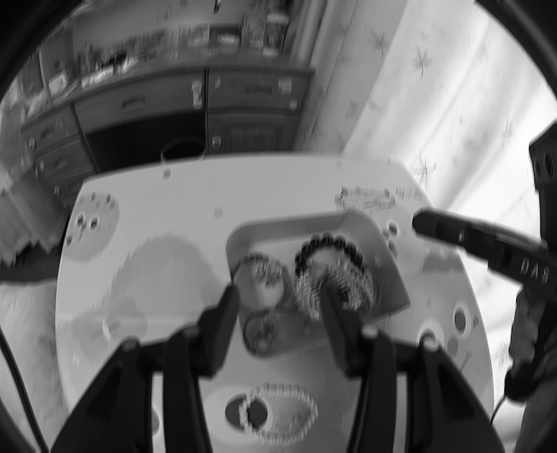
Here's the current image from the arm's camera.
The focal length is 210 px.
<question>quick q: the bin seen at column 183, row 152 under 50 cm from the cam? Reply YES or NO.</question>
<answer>NO</answer>
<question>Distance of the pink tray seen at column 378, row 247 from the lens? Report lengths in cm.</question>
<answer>Roughly 23.5 cm from the viewpoint.</answer>
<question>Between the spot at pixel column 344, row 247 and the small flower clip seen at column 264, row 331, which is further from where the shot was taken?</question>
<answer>That's the spot at pixel column 344, row 247.</answer>
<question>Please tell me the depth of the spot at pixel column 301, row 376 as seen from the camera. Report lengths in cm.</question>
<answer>Depth: 18.2 cm.</answer>
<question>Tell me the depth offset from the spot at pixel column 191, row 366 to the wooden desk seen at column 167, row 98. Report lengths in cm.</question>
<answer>It's 44.5 cm deeper.</answer>
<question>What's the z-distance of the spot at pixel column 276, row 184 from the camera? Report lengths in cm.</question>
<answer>30.9 cm from the camera.</answer>
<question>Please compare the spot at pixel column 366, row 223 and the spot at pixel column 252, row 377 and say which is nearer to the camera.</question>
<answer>The spot at pixel column 252, row 377, by the look of it.</answer>
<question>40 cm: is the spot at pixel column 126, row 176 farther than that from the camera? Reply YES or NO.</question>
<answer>NO</answer>
